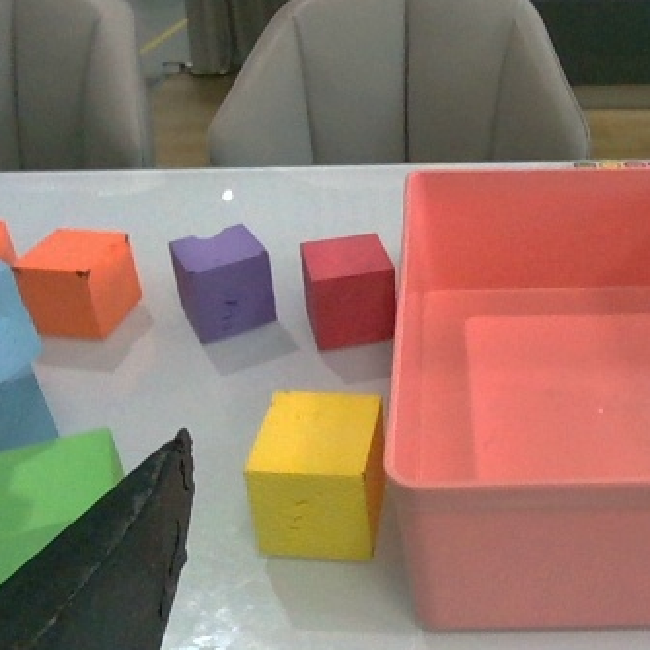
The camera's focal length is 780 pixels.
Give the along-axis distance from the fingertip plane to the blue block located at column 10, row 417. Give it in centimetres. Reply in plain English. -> Approx. 27.0 cm.
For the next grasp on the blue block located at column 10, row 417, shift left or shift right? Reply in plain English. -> Hmm, left.
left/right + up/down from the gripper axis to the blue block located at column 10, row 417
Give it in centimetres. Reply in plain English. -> You'd move 24.7 cm to the left and 22.6 cm down.
